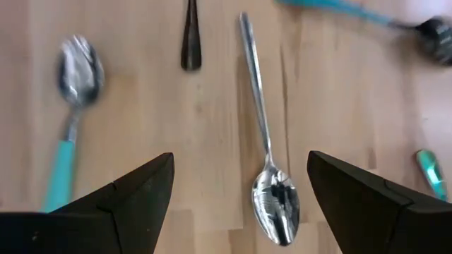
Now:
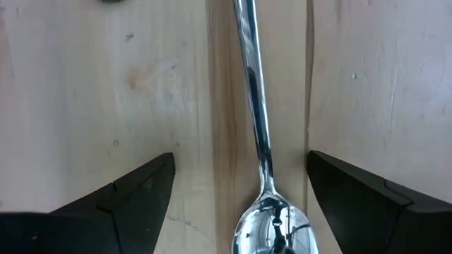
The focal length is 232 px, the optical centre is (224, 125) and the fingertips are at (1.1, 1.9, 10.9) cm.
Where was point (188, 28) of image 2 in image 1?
[227, 84]
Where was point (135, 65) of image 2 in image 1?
[201, 100]
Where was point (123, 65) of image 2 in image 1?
[194, 101]
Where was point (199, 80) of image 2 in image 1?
[232, 108]
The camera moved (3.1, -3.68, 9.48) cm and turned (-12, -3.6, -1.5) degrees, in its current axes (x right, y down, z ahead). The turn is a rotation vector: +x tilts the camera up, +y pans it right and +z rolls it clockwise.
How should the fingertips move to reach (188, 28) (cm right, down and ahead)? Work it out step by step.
In image 1: (227, 84)
Lens distortion: small
With the camera's turn undone = (227, 84) rotated by (12, 3.6, 1.5) degrees = (244, 31)
Shift in x = 244 - 188 = 56 px
Pixels from centre = 244 - 224 = 20 px
Depth = (focal length * move right - pixels from centre * move ahead) / shift = (232 * 3.1 - 20 * 9.48) / 56 = (719.2 - 189.6) / 56 = 529.6 / 56 = 9.5 cm
Right of the camera = (x - centre x) * depth / focal length = (188 - 224) * 9.5 / 232 = -1.5 cm
Down from the camera = (y - centre y) * depth / focal length = (28 - 125) * 9.5 / 232 = -4.0 cm
From the fingertips = (right, down, depth) - fingertips = (-1.5, -4.0, 9.5) - (1.1, 1.9, 10.9) = (-2.6, -5.9, -1.4) cm
Would the fingertips close on that exact spot? no
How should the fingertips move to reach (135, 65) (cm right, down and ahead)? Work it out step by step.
In image 1: (201, 100)
Lens distortion: small
With the camera's turn undone = (201, 100) rotated by (12, 3.6, 1.5) degrees = (216, 49)
Shift in x = 216 - 135 = 81 px
Pixels from centre = 216 - 224 = -8 px
Depth = (focal length * move right - pixels from centre * move ahead) / shift = (232 * 3.1 - (-8) * 9.48) / 81 = (719.2 - (-75.84)) / 81 = 795.04 / 81 = 9.8 cm
Right of the camera = (x - centre x) * depth / focal length = (135 - 224) * 9.8 / 232 = -3.8 cm
Down from the camera = (y - centre y) * depth / focal length = (65 - 125) * 9.8 / 232 = -2.5 cm
From the fingertips = (right, down, depth) - fingertips = (-3.8, -2.5, 9.8) - (1.1, 1.9, 10.9) = (-4.9, -4.4, -1.1) cm
Would the fingertips close on that exact spot? no
